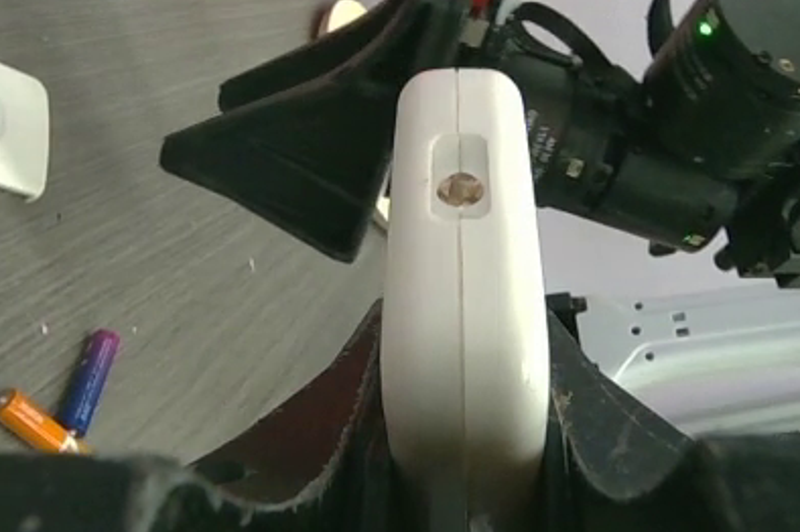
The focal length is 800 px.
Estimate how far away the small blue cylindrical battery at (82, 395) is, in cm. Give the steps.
Actual size ≈ 4.2 cm
Edge pixels: (69, 431), (108, 331)
Size in pixels = sqrt((108 - 69)^2 + (431 - 331)^2) = 107 px
Distance from the camera = focal length * actual size / size in pixels = 800 * 4.2 / 107 = 31.4 cm
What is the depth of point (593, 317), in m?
0.51
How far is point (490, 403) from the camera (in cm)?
7.6
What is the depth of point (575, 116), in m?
0.28
